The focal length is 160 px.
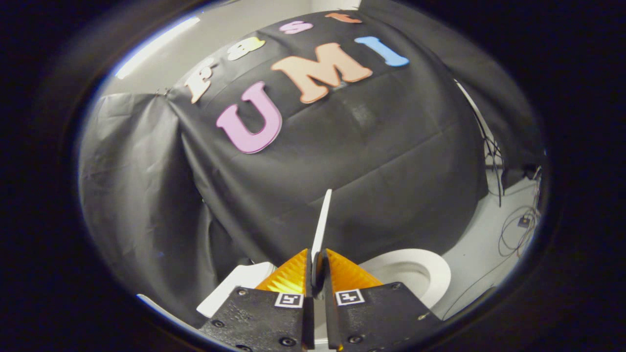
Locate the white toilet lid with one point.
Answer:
(323,220)

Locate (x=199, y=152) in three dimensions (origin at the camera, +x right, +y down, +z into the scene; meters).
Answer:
(-0.577, -0.151, 0.601)

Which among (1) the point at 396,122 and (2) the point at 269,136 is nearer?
(1) the point at 396,122

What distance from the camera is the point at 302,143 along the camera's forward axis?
0.552 meters

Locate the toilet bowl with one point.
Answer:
(415, 274)

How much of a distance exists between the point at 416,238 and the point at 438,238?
0.141 m

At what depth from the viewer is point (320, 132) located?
53.8 cm

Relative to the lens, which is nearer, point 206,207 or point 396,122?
point 396,122

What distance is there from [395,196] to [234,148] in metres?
0.685

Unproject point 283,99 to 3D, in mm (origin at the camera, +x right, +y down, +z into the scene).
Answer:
(-133, -359, 531)

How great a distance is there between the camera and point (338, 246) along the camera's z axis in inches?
23.36

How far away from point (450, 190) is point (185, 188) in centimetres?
115.3

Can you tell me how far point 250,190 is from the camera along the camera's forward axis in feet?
1.996

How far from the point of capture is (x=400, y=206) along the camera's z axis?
0.534 meters

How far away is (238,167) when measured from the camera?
603mm

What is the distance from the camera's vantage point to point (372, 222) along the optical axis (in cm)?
55.9

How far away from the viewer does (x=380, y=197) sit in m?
0.541

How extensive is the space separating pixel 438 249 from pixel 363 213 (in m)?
0.510
